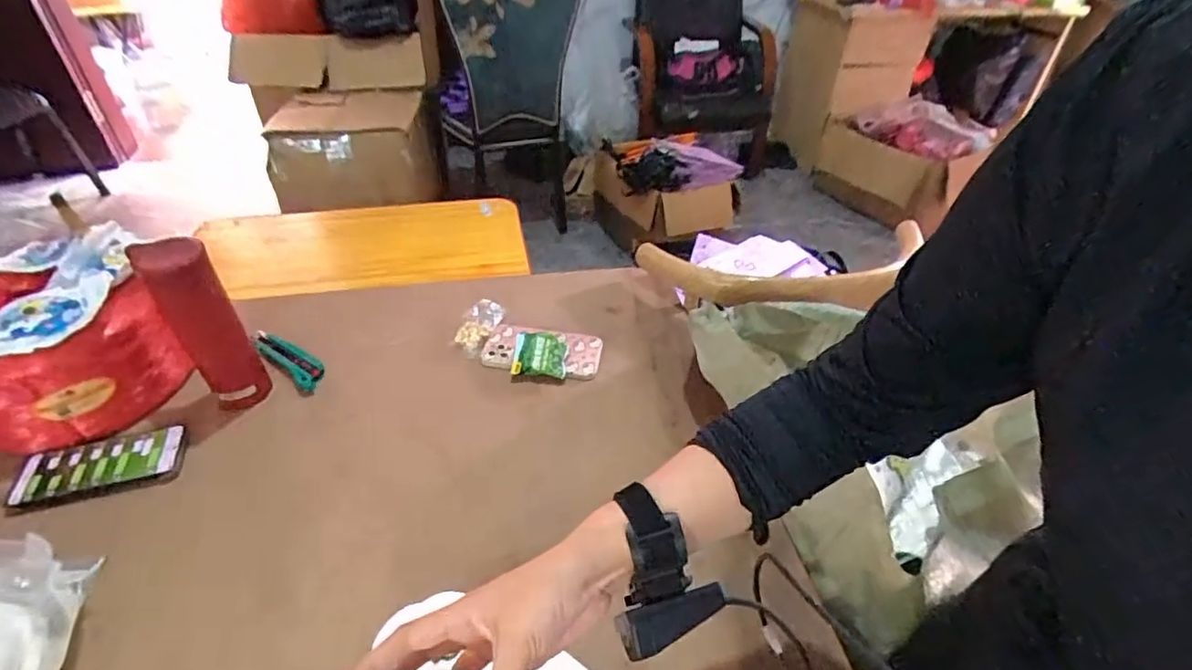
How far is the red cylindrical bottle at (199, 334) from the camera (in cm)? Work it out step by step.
Opposite edges: (160, 239), (244, 408)
Actual size across the view: about 21.8 cm
Size in pixels = sqrt((244 - 160)^2 + (408 - 239)^2) = 189 px
Focal length: about 580 px
Distance from the camera = focal length * actual size / size in pixels = 580 * 21.8 / 189 = 66.9 cm
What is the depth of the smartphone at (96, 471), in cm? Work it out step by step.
Opposite edges: (10, 487), (185, 450)
Actual size across the view: about 19.8 cm
Size in pixels = sqrt((185 - 10)^2 + (487 - 450)^2) = 179 px
Distance from the camera = focal length * actual size / size in pixels = 580 * 19.8 / 179 = 64.2 cm
